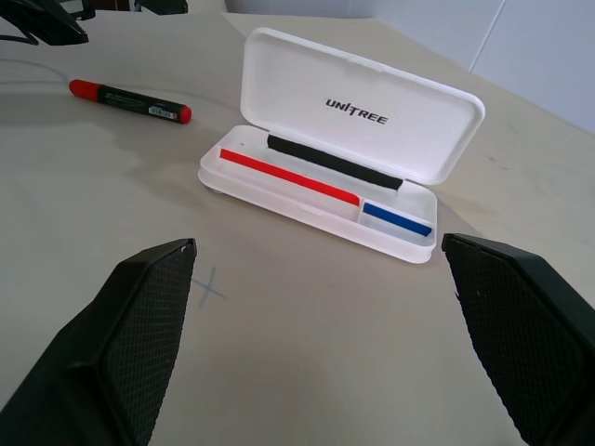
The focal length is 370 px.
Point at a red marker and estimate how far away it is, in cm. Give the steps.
Pixel: (112, 97)
Opposite edges: (70, 86), (191, 116)
Span in the image = √((191 − 70)² + (116 − 86)²) = 125 px
True span ≈ 12.4 cm
Distance from the camera = focal length × true span / span in the image = 370 × 12.4 / 125 = 36.7 cm
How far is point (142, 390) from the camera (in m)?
0.066
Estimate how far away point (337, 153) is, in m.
0.317
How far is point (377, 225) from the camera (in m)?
0.302
